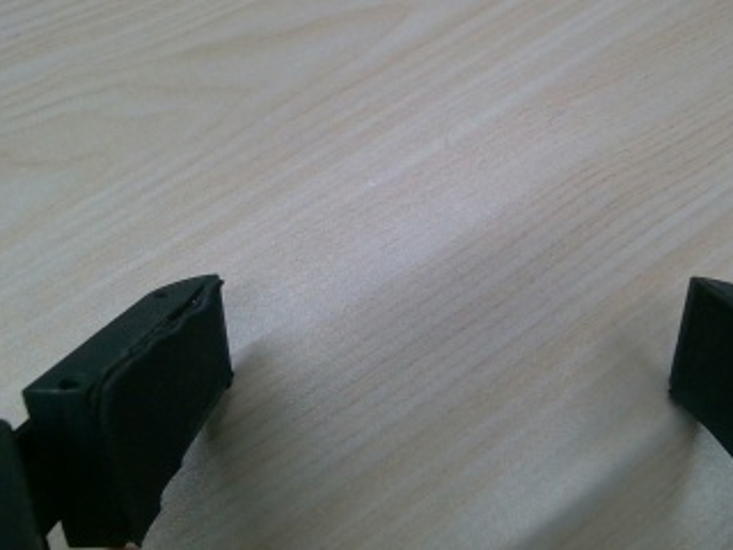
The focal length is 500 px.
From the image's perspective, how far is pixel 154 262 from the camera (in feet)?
0.390

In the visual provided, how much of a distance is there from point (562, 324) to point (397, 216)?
0.045m

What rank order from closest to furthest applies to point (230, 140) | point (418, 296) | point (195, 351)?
point (195, 351), point (418, 296), point (230, 140)

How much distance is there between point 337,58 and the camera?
0.144 meters

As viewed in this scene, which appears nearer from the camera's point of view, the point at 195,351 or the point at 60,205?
the point at 195,351

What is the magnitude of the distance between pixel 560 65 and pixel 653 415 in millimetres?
98

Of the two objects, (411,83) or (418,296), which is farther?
(411,83)

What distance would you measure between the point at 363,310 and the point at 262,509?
0.143 feet

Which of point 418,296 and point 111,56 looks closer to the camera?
point 418,296

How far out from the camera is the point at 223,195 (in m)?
0.126

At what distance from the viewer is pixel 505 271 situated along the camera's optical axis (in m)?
0.111

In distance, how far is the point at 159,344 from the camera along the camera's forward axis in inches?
2.80

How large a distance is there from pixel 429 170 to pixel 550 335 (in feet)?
0.165

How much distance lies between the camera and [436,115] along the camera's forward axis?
0.132m

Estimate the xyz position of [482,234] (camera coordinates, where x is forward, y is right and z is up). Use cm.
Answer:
(11.6, 2.7, 0.9)

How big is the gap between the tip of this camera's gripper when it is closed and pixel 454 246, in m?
0.015

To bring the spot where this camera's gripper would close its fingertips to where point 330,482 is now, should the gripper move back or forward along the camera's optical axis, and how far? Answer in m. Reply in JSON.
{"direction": "back", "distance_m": 0.017}

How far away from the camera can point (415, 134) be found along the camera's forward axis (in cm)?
13.0

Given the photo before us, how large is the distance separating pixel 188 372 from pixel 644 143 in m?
0.120

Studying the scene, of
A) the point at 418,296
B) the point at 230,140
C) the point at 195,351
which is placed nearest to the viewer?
the point at 195,351

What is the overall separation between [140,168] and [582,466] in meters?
0.124

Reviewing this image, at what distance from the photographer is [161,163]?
0.431 feet

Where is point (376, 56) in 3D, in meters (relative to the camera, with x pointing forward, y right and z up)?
(0.143, 0.003, 0.063)

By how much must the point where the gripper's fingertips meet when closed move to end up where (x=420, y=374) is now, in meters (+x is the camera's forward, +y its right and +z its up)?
(-0.010, -0.007, -0.013)

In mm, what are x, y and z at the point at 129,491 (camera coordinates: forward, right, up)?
(65, -30, -27)

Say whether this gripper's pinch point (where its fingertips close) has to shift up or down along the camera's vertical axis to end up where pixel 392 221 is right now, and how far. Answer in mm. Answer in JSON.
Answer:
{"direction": "up", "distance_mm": 20}

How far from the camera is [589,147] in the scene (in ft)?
0.407
